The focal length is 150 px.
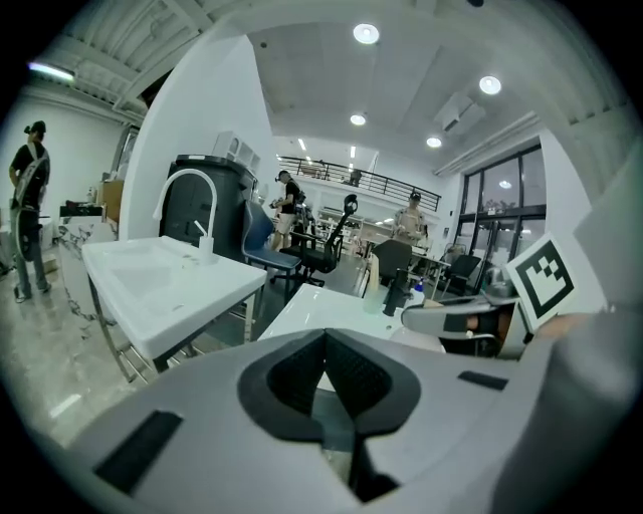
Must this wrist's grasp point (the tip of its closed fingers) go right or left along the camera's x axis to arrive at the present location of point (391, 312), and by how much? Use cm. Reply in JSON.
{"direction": "right", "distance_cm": 23.9}

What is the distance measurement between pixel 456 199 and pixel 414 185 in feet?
5.712

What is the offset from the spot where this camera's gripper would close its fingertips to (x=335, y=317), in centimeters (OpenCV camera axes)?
(2.7, 13.8, 33.2)

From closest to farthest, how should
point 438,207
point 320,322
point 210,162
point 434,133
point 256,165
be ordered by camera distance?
point 320,322
point 210,162
point 256,165
point 434,133
point 438,207

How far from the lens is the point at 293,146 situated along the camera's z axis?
5.393 metres

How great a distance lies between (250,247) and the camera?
1093mm

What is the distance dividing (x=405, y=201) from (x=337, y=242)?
5.123 meters

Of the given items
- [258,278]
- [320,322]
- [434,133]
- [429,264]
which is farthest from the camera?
[434,133]

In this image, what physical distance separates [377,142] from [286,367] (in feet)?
22.699

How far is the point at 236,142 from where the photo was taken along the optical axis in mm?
1823

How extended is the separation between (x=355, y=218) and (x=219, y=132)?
5098 mm

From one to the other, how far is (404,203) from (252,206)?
5.834 meters

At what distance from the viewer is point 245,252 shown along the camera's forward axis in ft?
3.278

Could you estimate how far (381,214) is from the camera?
5674 millimetres

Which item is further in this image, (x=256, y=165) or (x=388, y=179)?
(x=388, y=179)

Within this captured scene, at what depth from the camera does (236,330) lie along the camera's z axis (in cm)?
87.9

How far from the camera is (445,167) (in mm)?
4363

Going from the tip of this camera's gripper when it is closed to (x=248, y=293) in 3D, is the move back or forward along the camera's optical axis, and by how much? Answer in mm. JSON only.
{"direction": "forward", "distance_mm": 354}

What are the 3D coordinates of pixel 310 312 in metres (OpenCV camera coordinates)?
(-0.037, 0.170, 0.429)

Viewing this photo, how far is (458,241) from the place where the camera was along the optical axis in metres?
4.292

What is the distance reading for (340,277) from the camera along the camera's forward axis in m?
2.541

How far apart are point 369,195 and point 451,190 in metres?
3.232

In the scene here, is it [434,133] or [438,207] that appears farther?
[438,207]

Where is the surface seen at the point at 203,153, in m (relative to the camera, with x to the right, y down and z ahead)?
(-1.637, -1.398, 1.507)

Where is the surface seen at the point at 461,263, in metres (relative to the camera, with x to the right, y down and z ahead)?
(2.147, 0.128, 1.880)

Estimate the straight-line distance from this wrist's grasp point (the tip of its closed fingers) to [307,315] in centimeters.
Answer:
32.4
